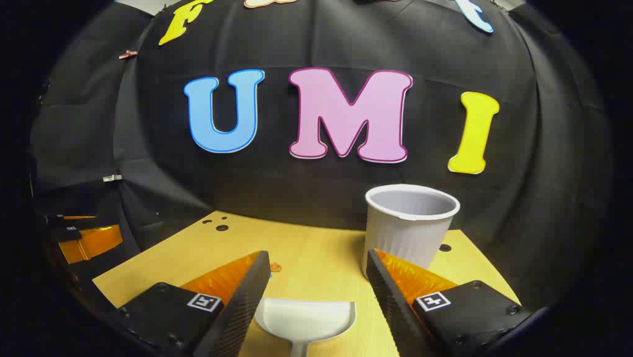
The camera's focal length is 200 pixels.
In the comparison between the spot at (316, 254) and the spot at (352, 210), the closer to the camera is the spot at (316, 254).
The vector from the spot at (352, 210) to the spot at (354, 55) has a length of 0.55 metres.
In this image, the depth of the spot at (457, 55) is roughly 0.39 metres.
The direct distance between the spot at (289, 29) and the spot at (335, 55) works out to 0.19 metres.
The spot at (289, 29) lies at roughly 0.46 metres from the camera.
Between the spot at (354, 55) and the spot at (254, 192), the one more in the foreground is the spot at (354, 55).
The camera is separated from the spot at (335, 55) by 0.47 metres.
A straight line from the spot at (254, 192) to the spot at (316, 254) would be 0.32 metres long.
